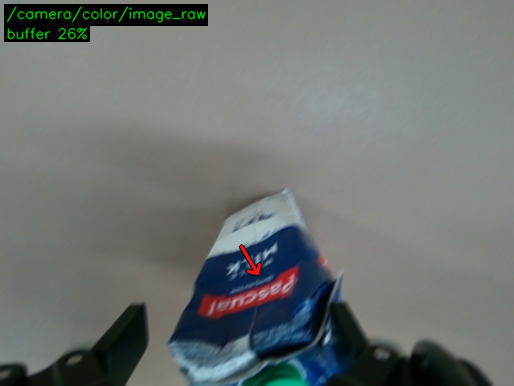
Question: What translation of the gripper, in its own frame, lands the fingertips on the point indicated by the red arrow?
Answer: Right: 1.0 cm / up: 1.3 cm / forward: 1.6 cm.

